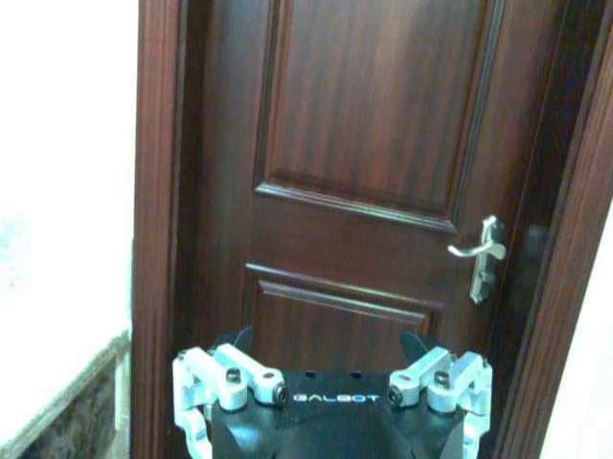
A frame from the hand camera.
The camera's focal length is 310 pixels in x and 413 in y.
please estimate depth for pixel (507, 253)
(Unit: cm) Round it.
Approx. 63 cm.
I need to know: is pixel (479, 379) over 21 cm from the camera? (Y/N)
N.
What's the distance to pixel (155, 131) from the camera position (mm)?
Approx. 531 mm.
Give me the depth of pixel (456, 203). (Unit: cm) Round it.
Approx. 63 cm.
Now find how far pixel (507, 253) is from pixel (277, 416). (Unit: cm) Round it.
Approx. 65 cm.
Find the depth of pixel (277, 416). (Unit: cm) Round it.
Approx. 13 cm.
